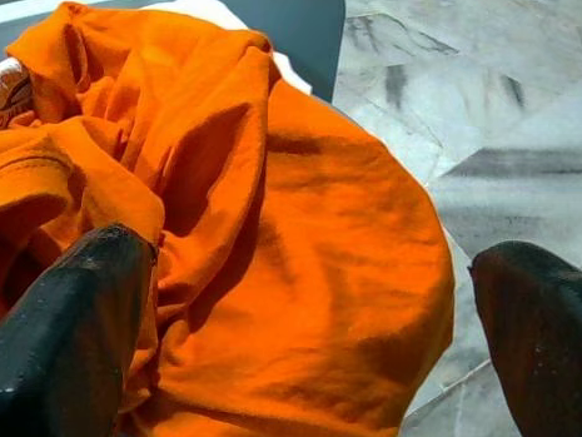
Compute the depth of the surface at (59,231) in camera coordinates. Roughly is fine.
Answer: About 8 inches.
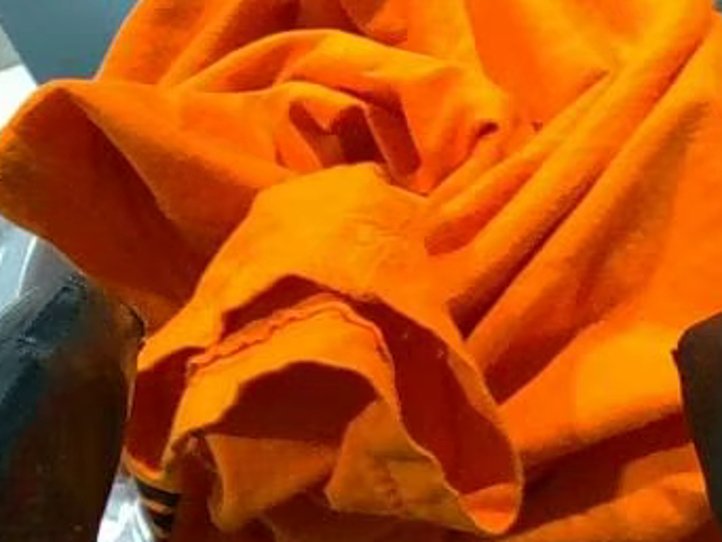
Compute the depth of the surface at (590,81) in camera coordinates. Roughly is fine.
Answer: About 9 inches.
